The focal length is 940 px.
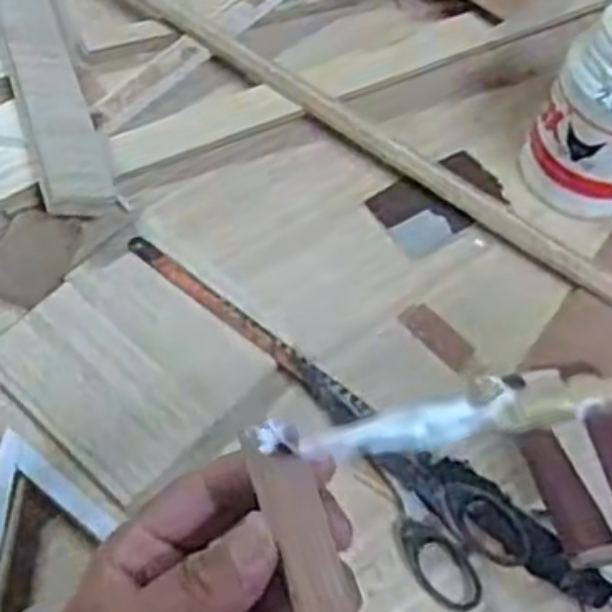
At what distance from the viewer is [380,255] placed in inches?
23.55

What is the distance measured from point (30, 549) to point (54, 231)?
19.2 centimetres

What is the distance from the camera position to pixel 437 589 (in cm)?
49.8

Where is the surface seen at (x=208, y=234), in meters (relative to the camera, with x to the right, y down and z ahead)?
(-0.061, -0.044, 0.582)

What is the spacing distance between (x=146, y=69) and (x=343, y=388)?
0.269 m

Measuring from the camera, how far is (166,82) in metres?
0.624

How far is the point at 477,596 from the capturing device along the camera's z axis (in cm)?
49.8

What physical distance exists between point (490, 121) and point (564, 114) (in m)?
0.090

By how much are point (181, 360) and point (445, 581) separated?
17.8 centimetres

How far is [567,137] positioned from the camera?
0.593 metres

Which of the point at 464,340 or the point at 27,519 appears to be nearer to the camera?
the point at 27,519

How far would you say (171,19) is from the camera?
651 millimetres

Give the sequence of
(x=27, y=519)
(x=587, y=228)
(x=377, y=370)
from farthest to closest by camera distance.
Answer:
1. (x=587, y=228)
2. (x=377, y=370)
3. (x=27, y=519)

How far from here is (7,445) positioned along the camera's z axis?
1.573 feet

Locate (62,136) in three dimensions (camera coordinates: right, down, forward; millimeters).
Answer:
(-149, -104, 561)

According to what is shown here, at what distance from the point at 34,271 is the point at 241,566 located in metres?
0.341

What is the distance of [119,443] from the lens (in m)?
0.505

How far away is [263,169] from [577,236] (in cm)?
20.3

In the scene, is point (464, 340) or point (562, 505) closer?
point (562, 505)

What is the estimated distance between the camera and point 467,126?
664 millimetres

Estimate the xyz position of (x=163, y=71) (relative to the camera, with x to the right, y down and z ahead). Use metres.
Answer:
(-0.099, -0.163, 0.637)

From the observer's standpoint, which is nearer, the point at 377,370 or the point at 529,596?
the point at 529,596

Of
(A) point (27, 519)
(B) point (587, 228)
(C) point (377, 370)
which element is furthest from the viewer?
(B) point (587, 228)
